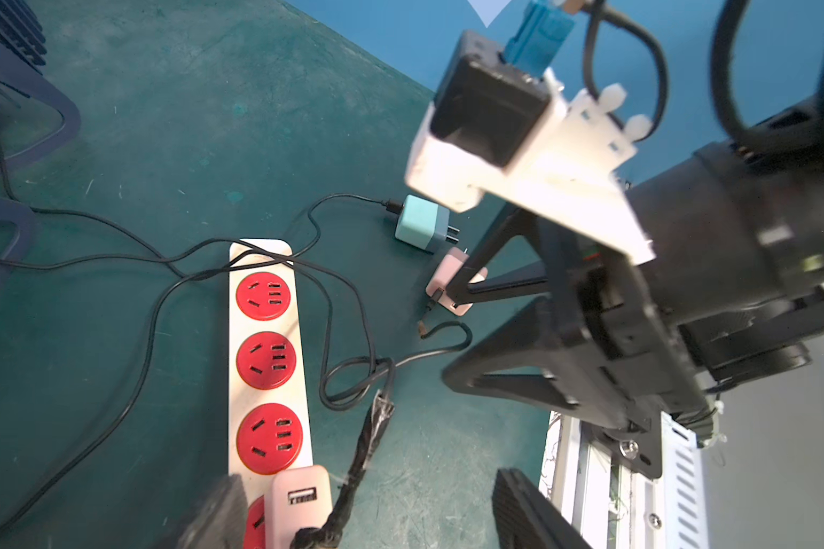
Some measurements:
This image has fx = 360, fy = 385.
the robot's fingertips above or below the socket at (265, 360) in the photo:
Below.
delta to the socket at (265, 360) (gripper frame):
Left: 0.07 metres / down: 0.06 metres / forward: 0.11 metres.
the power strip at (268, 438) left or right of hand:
Left.
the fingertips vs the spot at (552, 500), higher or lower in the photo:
Higher.
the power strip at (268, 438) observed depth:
0.20 metres.
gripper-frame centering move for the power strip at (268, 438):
Left: 0.06 metres / down: 0.08 metres.
